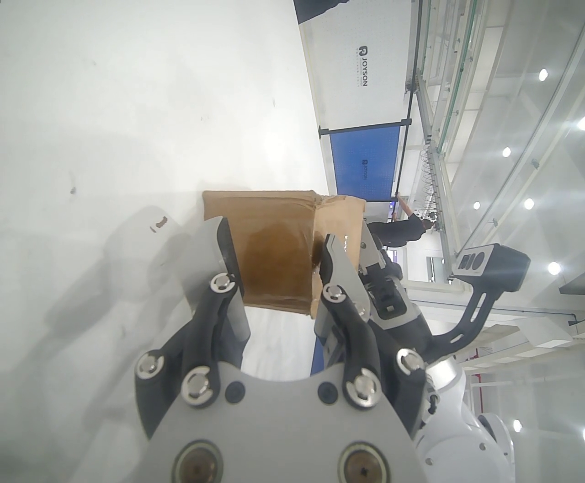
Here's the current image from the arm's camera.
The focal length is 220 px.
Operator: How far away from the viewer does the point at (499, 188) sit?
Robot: Roughly 4363 millimetres.
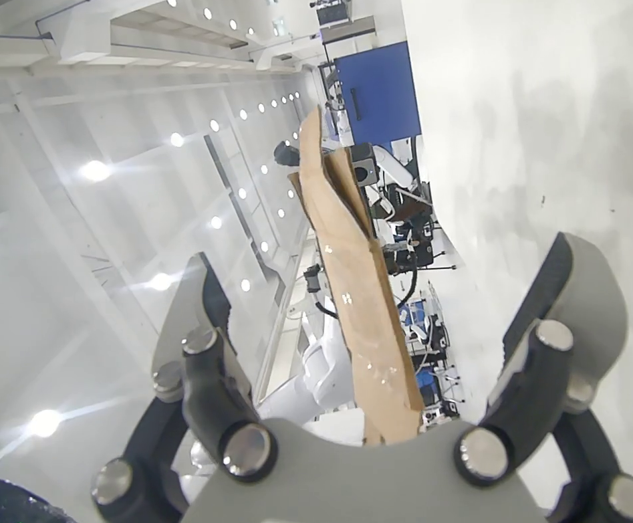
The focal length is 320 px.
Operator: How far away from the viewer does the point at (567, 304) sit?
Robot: Roughly 70 millimetres.
